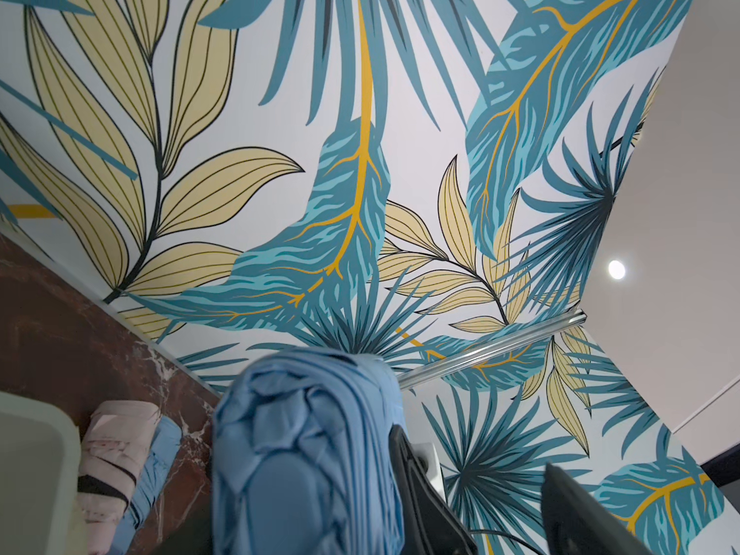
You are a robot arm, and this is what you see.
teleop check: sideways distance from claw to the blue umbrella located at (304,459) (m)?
left by 0.019 metres
